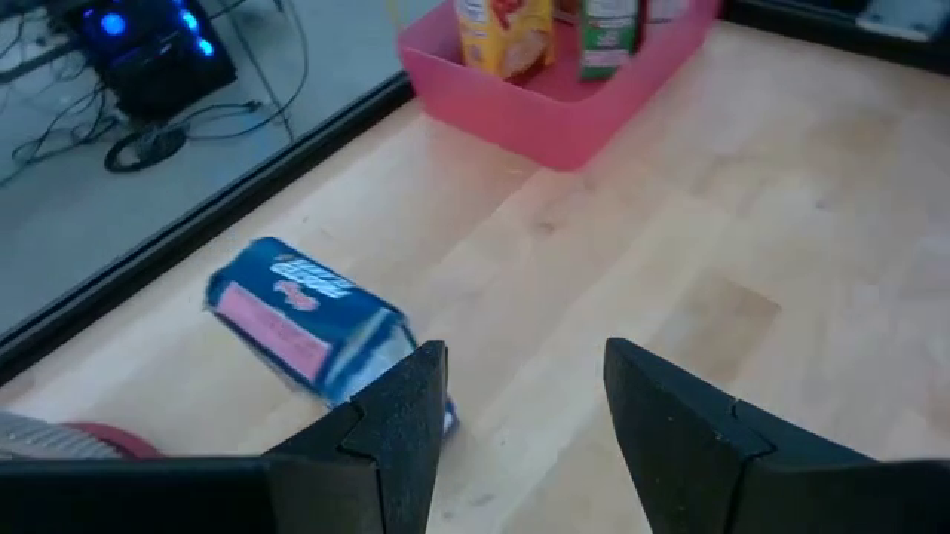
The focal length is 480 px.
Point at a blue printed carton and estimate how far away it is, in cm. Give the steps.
Position in the image: (321, 327)
Opposite edges: (274, 363), (340, 275)
Apparent size = sqrt((340 - 274)**2 + (363 - 275)**2) = 110 px
Physical size ~ 3.9 cm
Depth = focal length * physical size / apparent size = 480 * 3.9 / 110 = 17.0 cm
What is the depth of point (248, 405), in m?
0.283
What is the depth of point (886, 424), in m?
0.234
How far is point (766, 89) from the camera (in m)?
0.396
